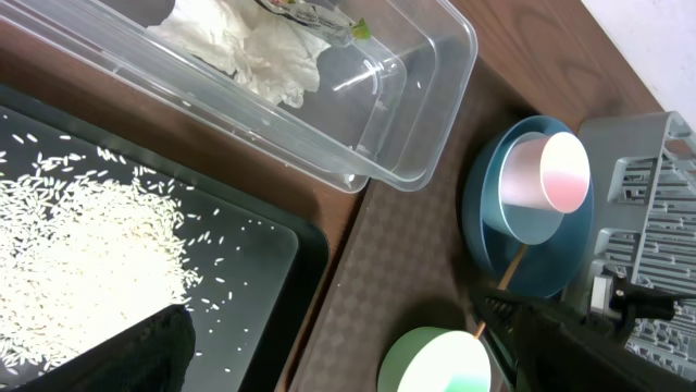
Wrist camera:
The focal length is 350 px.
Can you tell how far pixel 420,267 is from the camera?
365 millimetres
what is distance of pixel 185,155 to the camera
257 millimetres
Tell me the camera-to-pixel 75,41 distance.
222 millimetres
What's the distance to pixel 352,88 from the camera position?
316 millimetres
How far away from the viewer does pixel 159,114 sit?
248 millimetres
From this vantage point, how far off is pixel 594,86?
518 millimetres
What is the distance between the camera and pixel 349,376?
330 millimetres
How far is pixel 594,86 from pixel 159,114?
575 millimetres
